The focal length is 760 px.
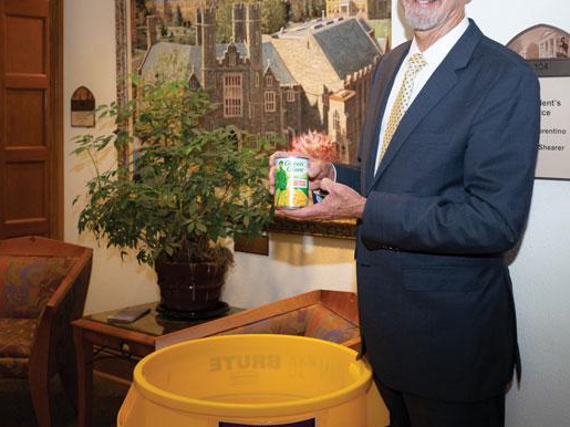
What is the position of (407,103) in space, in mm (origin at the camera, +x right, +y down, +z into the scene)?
(269, -242, 1665)

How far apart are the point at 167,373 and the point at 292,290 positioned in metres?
1.94

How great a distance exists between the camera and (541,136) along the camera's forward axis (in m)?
1.87

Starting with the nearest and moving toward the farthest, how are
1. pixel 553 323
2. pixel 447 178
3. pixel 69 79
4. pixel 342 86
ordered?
pixel 447 178
pixel 553 323
pixel 342 86
pixel 69 79

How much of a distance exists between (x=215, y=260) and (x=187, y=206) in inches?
11.8

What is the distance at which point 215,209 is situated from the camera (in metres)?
2.77

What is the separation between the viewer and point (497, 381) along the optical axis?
63.4 inches

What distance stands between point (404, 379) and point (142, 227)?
1.46 metres

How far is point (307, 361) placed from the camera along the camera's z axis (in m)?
1.69

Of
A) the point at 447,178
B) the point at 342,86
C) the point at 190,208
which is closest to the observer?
the point at 447,178

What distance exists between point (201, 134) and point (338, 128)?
703 mm

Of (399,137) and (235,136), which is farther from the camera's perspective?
(235,136)

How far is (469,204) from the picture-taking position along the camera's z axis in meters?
1.49

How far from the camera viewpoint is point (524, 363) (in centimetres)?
196

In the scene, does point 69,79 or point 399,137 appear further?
point 69,79

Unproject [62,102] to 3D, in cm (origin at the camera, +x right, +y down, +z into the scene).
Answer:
(-129, -64, 436)

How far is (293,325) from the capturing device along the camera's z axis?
2436mm

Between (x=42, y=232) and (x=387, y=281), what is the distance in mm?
4063

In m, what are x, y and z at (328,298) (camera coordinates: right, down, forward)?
(0.14, 0.28, 2.57)

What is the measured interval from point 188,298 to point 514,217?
174cm

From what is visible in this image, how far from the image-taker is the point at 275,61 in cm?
346

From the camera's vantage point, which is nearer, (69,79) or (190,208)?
(190,208)

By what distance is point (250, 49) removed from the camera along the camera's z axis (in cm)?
353
